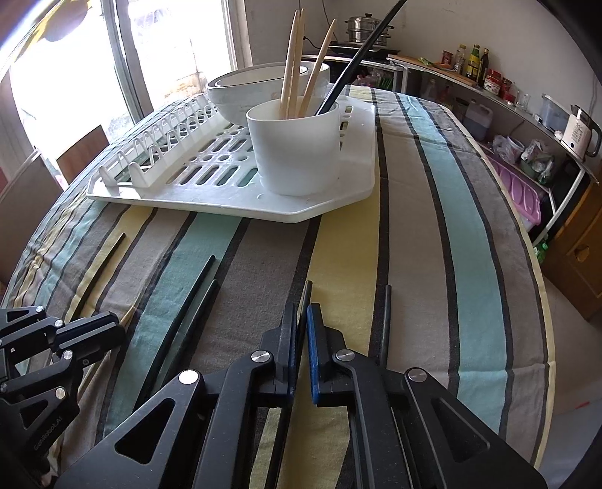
Identify whichever of the spot at pixel x=262, y=389 and the spot at pixel x=329, y=435 lies farther from the camera.

the spot at pixel x=329, y=435

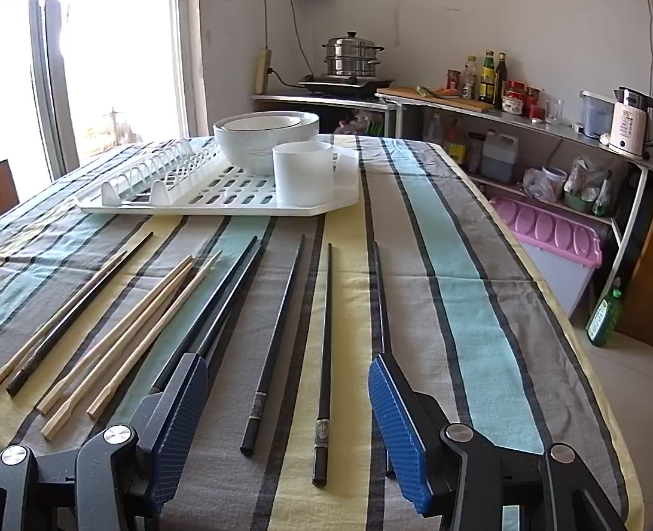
Identify whichever of the spot at pixel x=280, y=70 and the spot at pixel x=476, y=211 lies farther from the camera.

the spot at pixel x=280, y=70

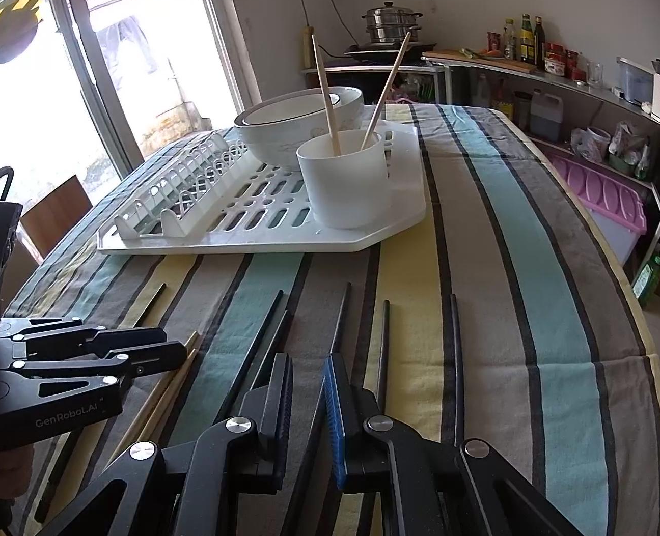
Identify whichever of the spot at pixel x=500, y=88 and the spot at pixel x=298, y=316 lies farther from the camera.

the spot at pixel x=500, y=88

